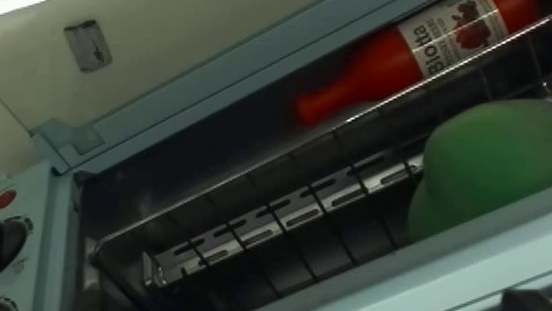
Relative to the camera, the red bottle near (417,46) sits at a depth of 0.35 metres.
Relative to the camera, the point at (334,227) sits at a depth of 0.38 metres.
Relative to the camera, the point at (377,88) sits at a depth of 0.36 metres.
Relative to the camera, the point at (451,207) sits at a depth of 0.30 metres.
